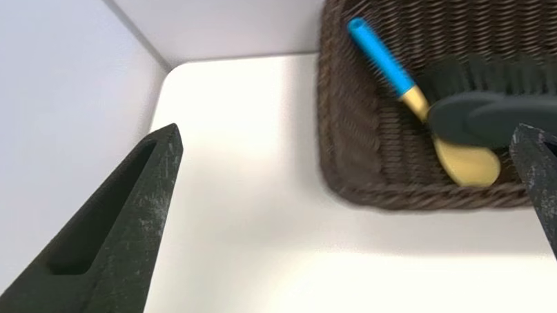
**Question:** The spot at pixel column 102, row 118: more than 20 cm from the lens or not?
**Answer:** Yes.

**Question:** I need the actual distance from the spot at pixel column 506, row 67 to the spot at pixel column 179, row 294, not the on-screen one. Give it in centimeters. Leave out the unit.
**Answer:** 34.6

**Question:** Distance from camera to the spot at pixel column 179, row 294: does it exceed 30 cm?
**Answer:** Yes.

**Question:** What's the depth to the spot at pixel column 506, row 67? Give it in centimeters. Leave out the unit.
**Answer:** 34.3

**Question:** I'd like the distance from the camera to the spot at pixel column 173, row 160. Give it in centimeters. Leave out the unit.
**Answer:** 11.9

